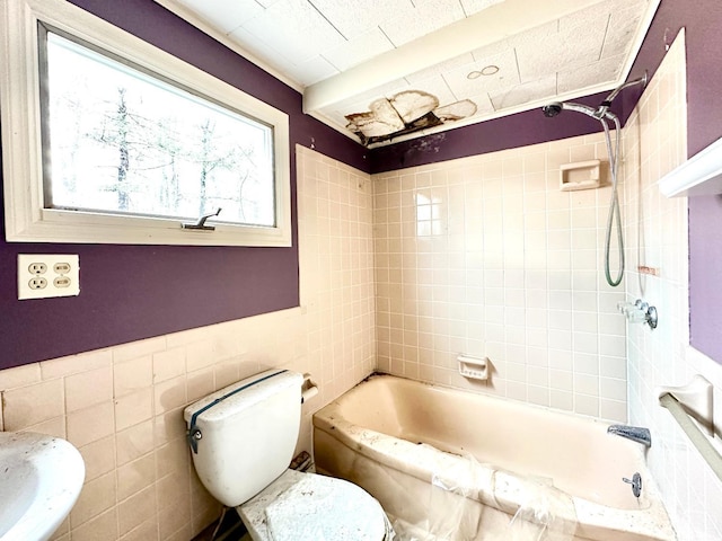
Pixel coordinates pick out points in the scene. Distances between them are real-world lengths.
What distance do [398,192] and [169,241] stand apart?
159 centimetres

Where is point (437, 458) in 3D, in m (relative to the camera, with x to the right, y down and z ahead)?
(0.35, 0.86, 1.33)

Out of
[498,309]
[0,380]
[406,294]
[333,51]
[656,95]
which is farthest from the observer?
[406,294]

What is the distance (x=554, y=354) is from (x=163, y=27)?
2425 mm

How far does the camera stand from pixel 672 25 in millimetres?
886

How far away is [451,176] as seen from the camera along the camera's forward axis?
1.99m

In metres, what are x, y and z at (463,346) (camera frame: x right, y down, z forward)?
(0.70, 0.52, 1.99)

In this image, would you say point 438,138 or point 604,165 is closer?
point 604,165

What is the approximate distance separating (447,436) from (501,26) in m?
2.25

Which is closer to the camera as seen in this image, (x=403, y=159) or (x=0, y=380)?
(x=0, y=380)

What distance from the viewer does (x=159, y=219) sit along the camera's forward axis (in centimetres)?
104

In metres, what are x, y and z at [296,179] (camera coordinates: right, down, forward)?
(-0.36, -0.51, 1.62)

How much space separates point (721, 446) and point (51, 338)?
1.71 meters

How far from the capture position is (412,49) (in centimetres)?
130

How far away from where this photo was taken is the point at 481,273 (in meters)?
1.92

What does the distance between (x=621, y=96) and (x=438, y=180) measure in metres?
1.00

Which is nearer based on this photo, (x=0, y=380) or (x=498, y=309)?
(x=0, y=380)

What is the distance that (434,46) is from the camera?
1.25 meters

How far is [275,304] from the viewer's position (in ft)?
4.91

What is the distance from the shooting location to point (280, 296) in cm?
152

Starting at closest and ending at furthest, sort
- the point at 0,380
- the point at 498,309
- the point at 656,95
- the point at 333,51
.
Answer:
the point at 0,380
the point at 656,95
the point at 333,51
the point at 498,309

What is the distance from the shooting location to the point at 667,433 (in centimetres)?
103

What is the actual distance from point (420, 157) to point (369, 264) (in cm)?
87
